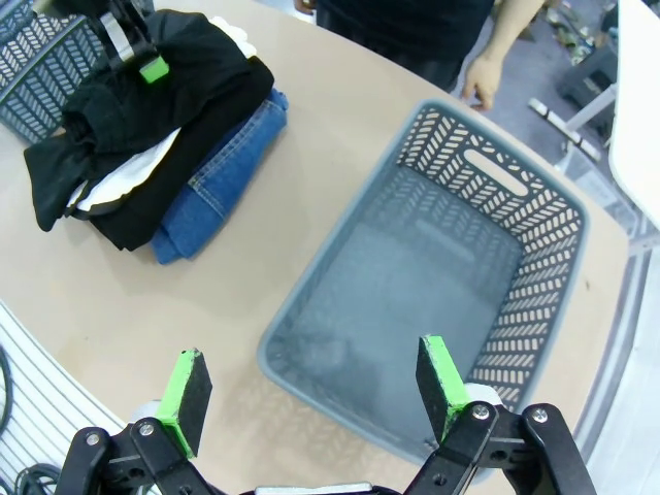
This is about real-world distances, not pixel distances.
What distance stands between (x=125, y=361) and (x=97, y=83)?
0.986 ft

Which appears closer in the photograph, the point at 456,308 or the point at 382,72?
the point at 456,308

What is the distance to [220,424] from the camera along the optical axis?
362 millimetres

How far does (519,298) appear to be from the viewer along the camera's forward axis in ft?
1.281

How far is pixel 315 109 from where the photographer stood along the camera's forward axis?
0.467 m

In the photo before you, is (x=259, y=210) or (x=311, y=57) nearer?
(x=259, y=210)

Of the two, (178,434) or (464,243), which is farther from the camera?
(464,243)

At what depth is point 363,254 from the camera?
42.1 cm

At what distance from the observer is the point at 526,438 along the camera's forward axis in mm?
84

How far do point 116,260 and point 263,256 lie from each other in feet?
0.583

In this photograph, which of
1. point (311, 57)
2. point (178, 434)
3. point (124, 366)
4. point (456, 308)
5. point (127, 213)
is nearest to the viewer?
point (178, 434)

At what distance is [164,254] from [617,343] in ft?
6.179

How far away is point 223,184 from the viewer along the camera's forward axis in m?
0.370

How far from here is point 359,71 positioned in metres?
0.493

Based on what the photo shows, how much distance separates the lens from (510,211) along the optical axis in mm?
411

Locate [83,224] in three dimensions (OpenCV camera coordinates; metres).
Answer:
(-0.306, -0.040, 0.395)

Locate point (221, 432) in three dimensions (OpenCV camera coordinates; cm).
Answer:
(-11.6, 18.8, 35.9)

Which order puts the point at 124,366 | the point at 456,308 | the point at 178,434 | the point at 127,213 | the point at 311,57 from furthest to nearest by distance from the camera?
the point at 311,57 → the point at 456,308 → the point at 124,366 → the point at 127,213 → the point at 178,434

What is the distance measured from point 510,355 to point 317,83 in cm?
41.7

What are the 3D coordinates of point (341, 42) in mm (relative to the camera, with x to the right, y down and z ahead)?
(19, -323, 504)

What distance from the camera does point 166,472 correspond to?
0.248ft

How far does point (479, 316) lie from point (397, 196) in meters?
0.174

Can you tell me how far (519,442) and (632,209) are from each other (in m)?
1.964
